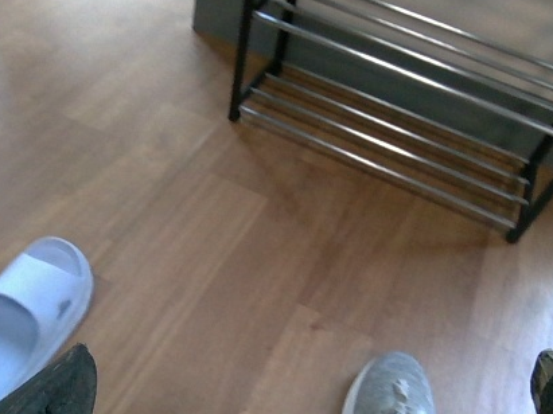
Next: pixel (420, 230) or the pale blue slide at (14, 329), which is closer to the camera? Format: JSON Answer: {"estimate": "pale blue slide at (14, 329)"}
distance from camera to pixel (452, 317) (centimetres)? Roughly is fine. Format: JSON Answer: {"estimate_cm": 70}
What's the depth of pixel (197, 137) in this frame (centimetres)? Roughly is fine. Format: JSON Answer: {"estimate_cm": 87}
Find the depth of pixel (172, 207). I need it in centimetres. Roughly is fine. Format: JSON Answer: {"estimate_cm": 76}
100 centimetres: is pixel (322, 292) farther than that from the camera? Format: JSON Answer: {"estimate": false}
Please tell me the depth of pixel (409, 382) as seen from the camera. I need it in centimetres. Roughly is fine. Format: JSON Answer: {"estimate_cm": 57}
